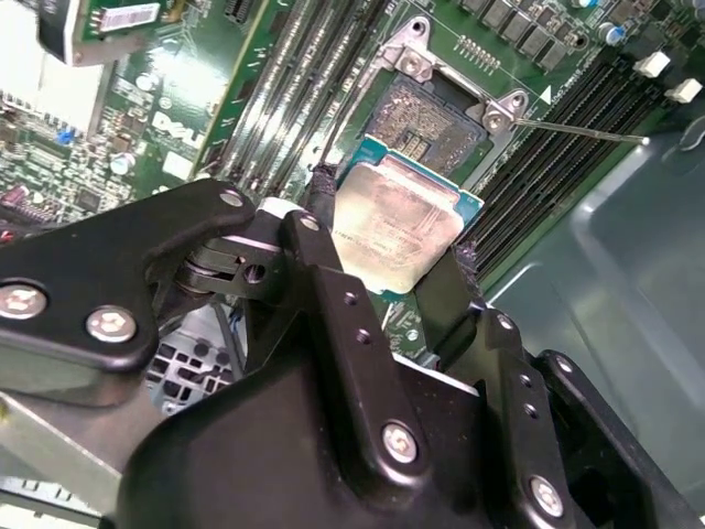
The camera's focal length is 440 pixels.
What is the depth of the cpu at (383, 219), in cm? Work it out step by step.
Real span ≈ 4.2 cm
Edge pixels: (335, 190), (441, 254)
Apparent span = √((441 − 335)² + (254 − 190)²) = 124 px
Distance from the camera = focal length × real span / apparent span = 440 × 4.2 / 124 = 14.9 cm
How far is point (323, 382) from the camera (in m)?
0.073
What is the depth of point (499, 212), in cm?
22.8
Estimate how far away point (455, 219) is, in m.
0.141
